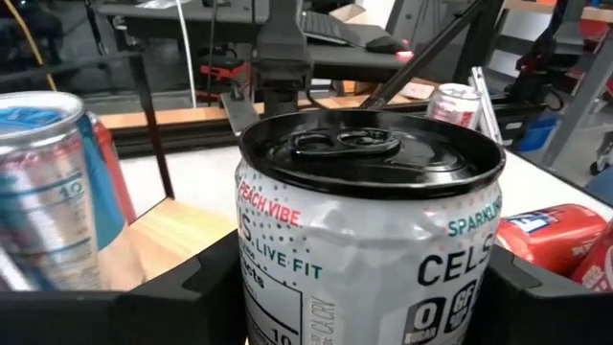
1. What lateral and vertical jog brings the TCP onto the line toward the blue-and-silver can at pixel (x=64, y=240), in mm? Roughly is fine. Format: JSON Positive means right and up.
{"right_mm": -125, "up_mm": -22}
2. What is the depth gap between the gripper fingertips and the blue-and-silver can at pixel (x=64, y=240), along the approach direction only, in mm? Roughly is fine. Format: JSON
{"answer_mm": 28}
3. In this image, is the black-topped can at pixel (x=369, y=206) less than 100 mm from the tips of the fingers? Format: JSON
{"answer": true}
